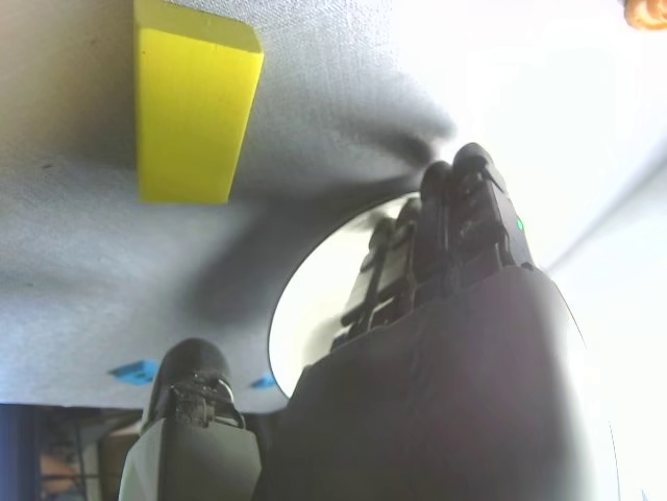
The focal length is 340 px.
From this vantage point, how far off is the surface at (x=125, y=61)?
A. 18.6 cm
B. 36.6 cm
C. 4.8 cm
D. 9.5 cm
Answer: D
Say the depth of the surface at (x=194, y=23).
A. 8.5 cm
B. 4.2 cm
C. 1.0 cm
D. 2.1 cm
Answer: A
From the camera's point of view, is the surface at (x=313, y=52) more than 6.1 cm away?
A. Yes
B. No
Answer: A
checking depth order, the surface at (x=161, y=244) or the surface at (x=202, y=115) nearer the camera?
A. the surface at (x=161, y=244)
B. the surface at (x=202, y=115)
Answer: B
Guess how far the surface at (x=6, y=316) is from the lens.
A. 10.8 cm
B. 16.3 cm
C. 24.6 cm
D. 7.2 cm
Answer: B
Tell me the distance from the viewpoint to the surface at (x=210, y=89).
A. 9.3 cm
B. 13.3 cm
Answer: A
